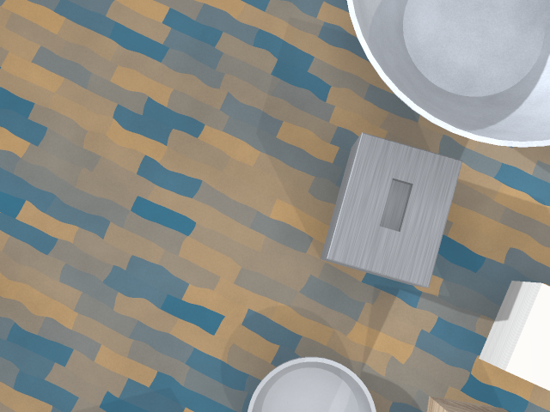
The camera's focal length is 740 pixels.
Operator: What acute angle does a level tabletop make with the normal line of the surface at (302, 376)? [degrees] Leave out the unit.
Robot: 90
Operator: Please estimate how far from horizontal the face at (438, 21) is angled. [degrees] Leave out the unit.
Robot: 0
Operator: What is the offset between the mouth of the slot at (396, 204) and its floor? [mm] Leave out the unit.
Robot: 6
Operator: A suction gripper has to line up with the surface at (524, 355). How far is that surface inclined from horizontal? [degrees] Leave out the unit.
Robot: 0
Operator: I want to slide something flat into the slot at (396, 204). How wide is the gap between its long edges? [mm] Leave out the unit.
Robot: 10
